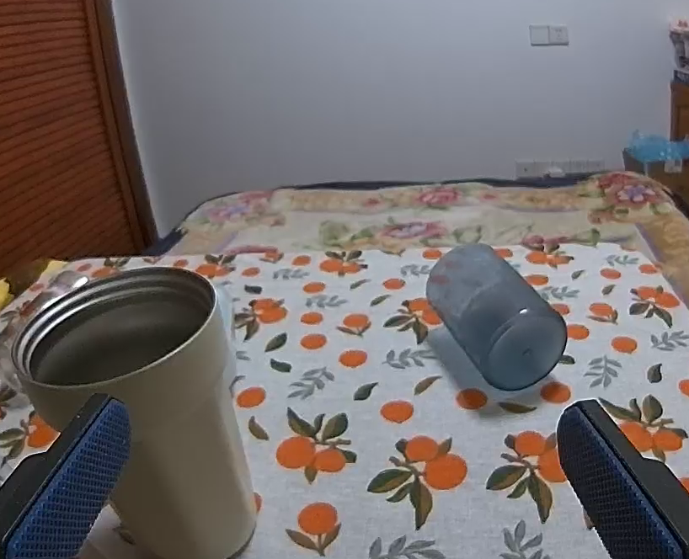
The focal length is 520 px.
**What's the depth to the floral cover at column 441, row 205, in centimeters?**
around 137.5 centimeters

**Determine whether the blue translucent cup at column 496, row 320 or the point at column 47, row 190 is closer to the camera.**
the blue translucent cup at column 496, row 320

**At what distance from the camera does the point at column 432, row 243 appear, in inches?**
around 46.2 inches

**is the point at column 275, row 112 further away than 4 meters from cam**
no

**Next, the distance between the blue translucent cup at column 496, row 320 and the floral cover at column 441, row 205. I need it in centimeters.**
around 110.6 centimeters

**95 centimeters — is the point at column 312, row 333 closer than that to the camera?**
yes

